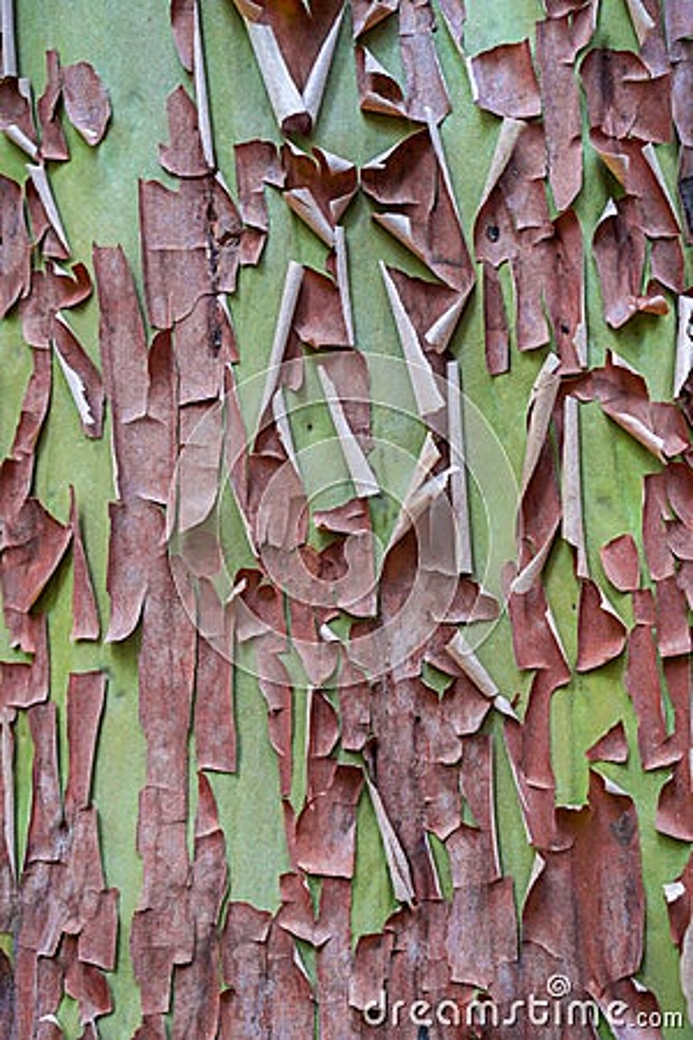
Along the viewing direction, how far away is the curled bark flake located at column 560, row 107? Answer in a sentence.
The camera is separated from the curled bark flake located at column 560, row 107 by 573 millimeters.

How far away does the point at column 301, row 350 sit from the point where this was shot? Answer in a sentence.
The z-distance from the camera to the point at column 301, row 350 is 573 millimeters.

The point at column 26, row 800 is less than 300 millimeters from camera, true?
no

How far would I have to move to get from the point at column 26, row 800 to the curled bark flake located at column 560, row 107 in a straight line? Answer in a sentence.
As the crow flies, the point at column 26, row 800 to the curled bark flake located at column 560, row 107 is 277 millimeters.

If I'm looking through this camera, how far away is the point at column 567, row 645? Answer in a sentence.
The point at column 567, row 645 is at a depth of 562 millimeters.

